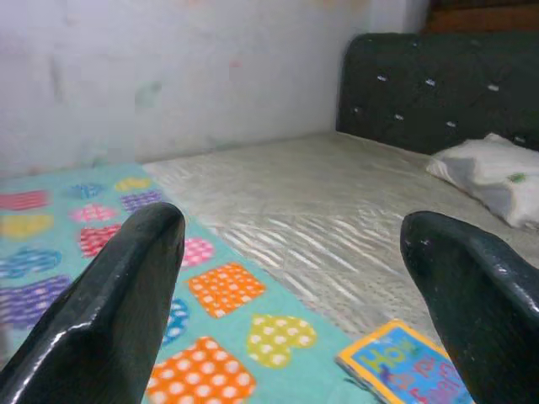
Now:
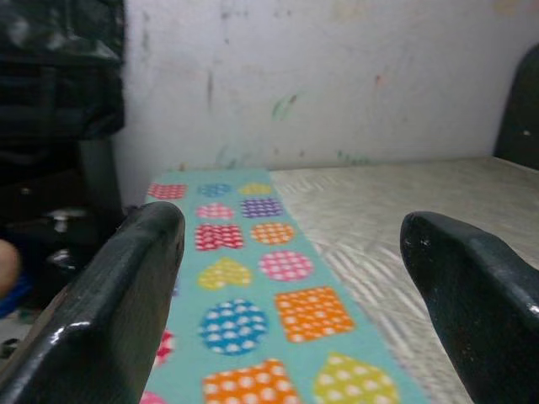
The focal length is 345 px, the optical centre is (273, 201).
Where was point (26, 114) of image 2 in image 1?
out of view
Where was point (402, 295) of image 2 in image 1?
[296, 254]
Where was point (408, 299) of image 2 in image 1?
[302, 256]
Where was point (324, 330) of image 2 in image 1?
[241, 299]
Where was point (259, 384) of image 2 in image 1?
[197, 362]
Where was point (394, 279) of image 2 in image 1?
[287, 243]
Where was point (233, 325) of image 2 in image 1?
hidden
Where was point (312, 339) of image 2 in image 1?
[233, 310]
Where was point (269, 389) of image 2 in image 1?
[207, 363]
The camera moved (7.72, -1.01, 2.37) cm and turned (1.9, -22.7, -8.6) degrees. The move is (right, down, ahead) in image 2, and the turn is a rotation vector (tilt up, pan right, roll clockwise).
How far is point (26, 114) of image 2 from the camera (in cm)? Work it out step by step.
In image 1: out of view, so can't triangulate
Estimated depth ≈ 84.6 cm
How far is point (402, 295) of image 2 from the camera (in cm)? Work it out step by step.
In image 1: (296, 254)
Lens distortion: small
Corrected for the turn = (296, 254) rotated by (-1.9, 22.7, 8.6) degrees = (434, 287)
Parallax in x = 434 − 402 = 32 px
Pixels from centre = 434 − 273 = 161 px
Depth = (focal length × move right − pixels from centre × move ahead) ÷ parallax = (345 × 7.72 − 161 × 2.37) ÷ 32 = (2663.4 − 381.57) ÷ 32 = 2281.83 ÷ 32 = 71.3 cm
